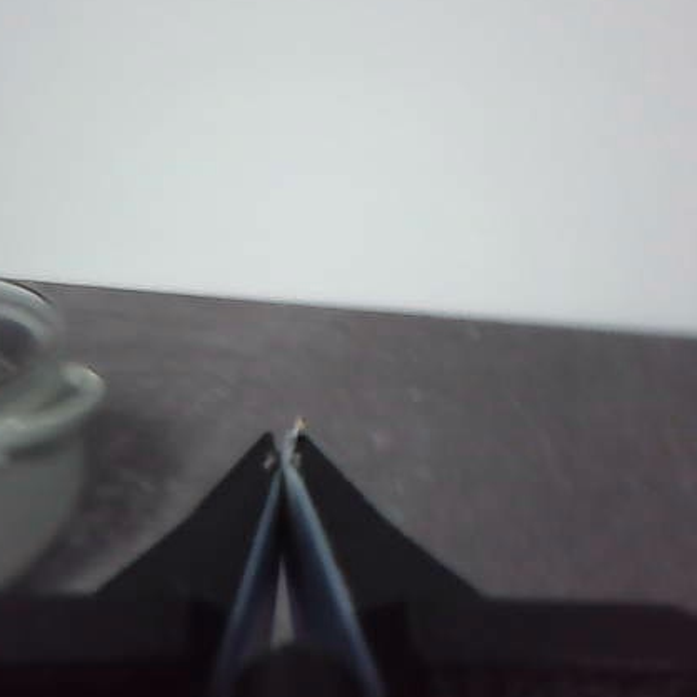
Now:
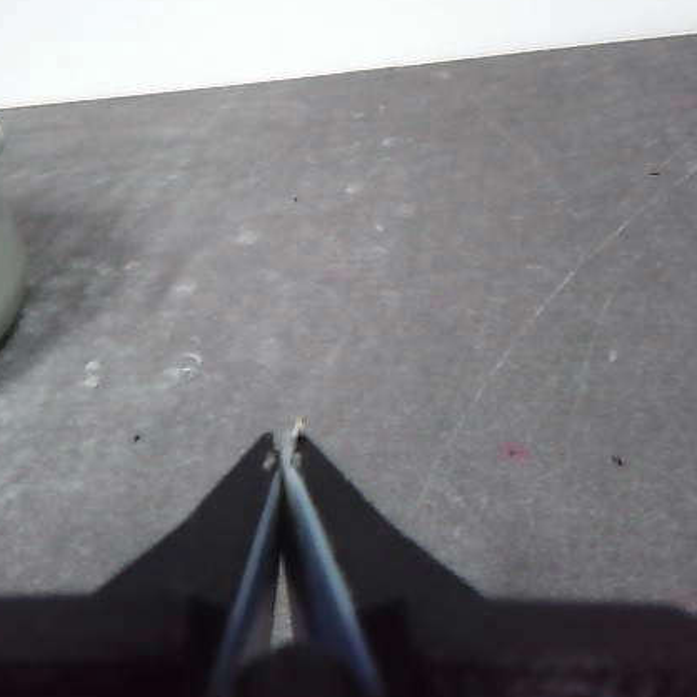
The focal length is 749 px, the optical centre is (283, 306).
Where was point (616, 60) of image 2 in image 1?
[627, 351]
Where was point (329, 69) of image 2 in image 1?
[370, 303]
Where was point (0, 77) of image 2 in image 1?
[79, 259]
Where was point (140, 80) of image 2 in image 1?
[202, 283]
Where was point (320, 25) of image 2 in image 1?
[369, 267]
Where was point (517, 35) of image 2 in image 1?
[542, 307]
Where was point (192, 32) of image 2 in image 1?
[255, 253]
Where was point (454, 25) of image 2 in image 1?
[486, 289]
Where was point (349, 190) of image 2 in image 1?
[375, 444]
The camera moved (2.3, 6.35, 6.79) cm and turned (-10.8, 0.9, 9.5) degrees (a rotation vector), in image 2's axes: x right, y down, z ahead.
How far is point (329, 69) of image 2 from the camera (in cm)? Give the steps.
In image 1: (370, 303)
Lens distortion: small
With the camera's turn undone = (370, 303) rotated by (10.8, -0.9, -9.5) degrees = (346, 147)
Parallax in y = 147 - 69 = 78 px
Pixels from centre = 147 - 306 = -159 px
Depth = (focal length * move down - pixels from centre * move ahead) / parallax = (749 * 6.35 - (-159) * 6.79) / 78 = (4756.15 - (-1079.61)) / 78 = 5835.76 / 78 = 74.8 cm
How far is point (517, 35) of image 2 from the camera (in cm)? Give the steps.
In image 1: (542, 307)
Lens distortion: small
With the camera's turn undone = (542, 307) rotated by (10.8, -0.9, -9.5) degrees = (519, 122)
Parallax in y = 122 - 35 = 87 px
Pixels from centre = 122 - 306 = -184 px
Depth = (focal length * move down - pixels from centre * move ahead) / parallax = (749 * 6.35 - (-184) * 6.79) / 87 = (4756.15 - (-1249.36)) / 87 = 6005.51 / 87 = 69.0 cm
